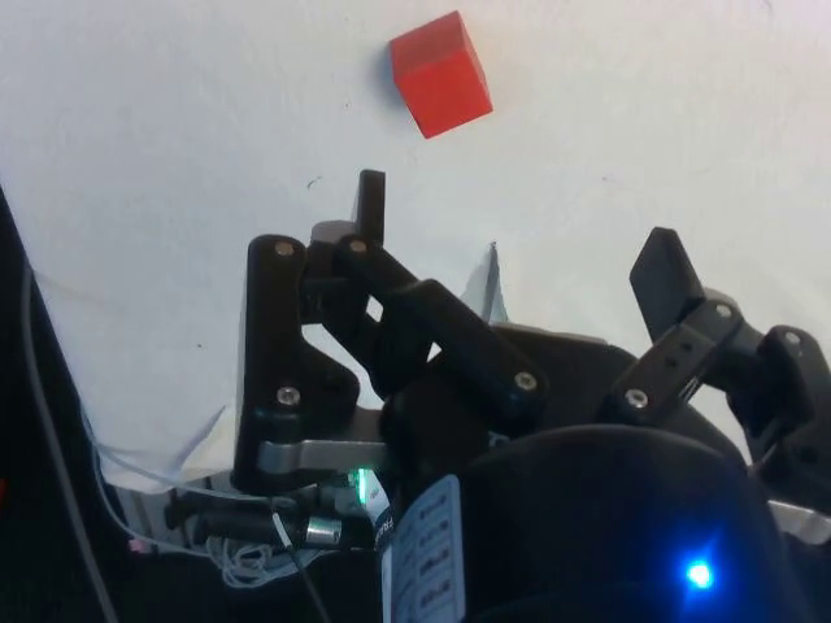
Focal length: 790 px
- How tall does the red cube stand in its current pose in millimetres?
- 52 mm
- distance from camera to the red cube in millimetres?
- 489 mm
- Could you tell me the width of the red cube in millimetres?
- 51 mm
